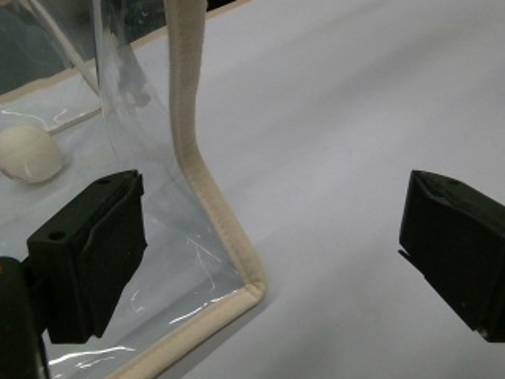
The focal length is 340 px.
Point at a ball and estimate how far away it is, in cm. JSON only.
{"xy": [29, 155], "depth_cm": 23.9}
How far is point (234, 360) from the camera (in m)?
0.136
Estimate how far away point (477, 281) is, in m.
0.067
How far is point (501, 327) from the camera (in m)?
0.065
